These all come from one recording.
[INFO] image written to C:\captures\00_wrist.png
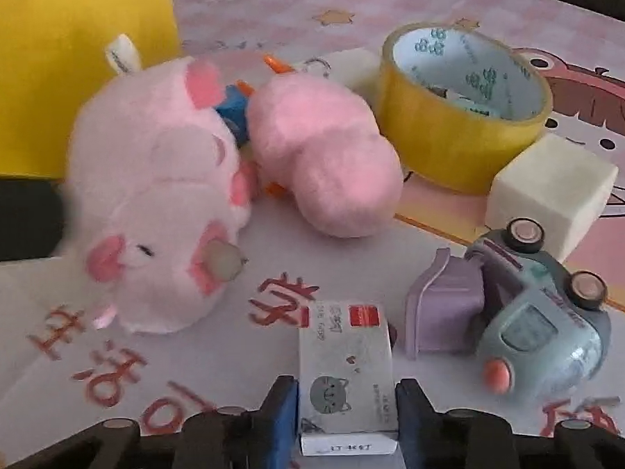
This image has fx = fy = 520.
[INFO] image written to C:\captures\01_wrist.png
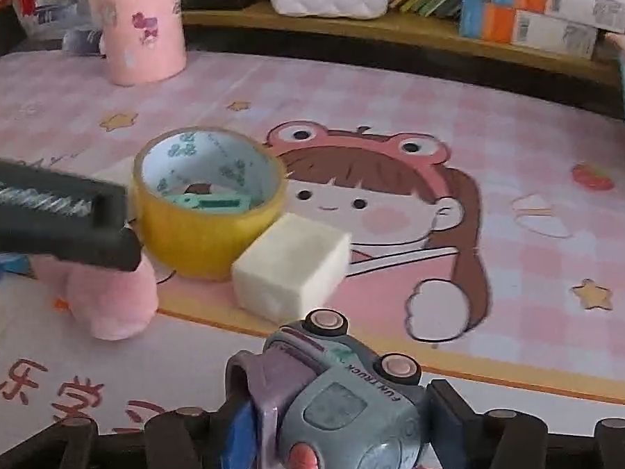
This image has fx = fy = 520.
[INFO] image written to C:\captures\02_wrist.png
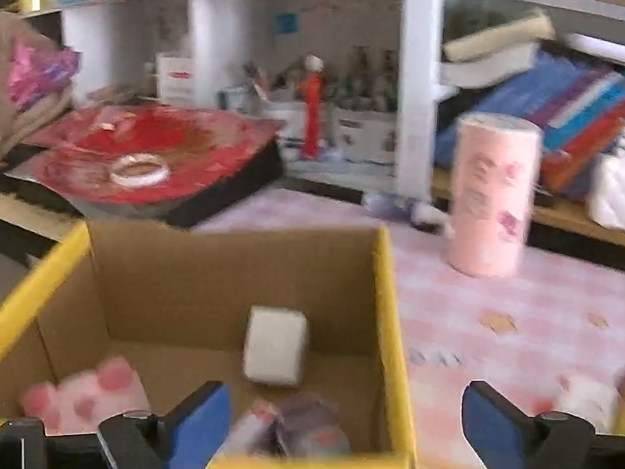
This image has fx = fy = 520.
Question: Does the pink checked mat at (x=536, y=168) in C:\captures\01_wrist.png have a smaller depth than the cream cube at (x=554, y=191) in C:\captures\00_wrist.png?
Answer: No.

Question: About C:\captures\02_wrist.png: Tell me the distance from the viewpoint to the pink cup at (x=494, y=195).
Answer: 504 mm.

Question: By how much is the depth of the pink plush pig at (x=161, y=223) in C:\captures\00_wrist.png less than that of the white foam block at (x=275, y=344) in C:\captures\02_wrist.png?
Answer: 207 mm.

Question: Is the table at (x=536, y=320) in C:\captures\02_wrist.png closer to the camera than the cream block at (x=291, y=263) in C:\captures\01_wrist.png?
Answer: No.

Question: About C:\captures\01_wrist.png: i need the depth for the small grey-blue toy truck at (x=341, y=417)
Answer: 118 mm.

